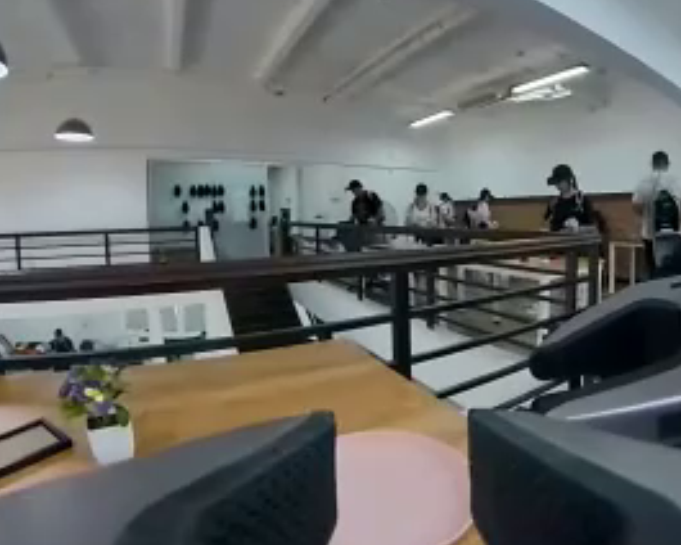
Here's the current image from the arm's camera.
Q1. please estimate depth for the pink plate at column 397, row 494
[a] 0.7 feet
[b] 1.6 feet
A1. [b]

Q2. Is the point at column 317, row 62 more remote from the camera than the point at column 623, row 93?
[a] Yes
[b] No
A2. [a]

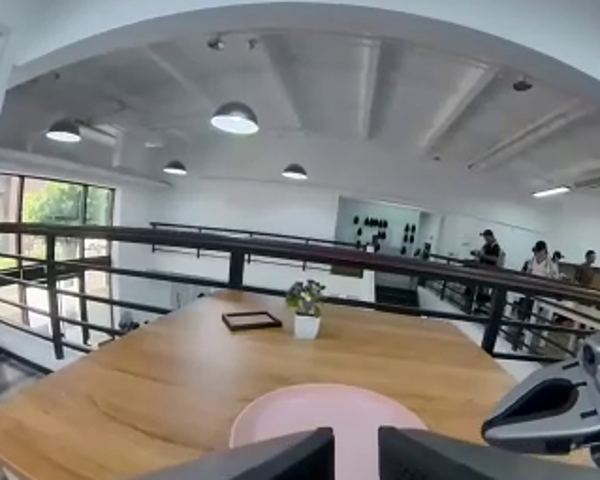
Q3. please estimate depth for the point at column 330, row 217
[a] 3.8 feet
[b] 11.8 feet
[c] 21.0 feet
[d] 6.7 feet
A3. [c]

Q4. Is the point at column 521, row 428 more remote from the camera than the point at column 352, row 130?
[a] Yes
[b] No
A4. [b]

